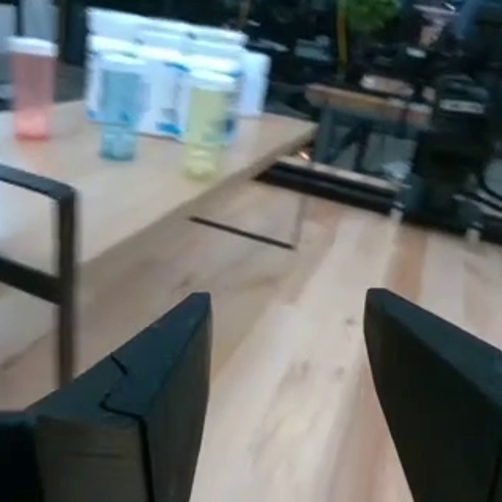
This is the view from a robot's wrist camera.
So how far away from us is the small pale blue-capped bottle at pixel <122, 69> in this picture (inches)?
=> 11.8 in.
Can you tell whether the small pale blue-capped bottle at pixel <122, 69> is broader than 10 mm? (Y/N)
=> Y.
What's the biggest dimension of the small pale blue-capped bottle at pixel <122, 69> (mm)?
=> 64 mm.
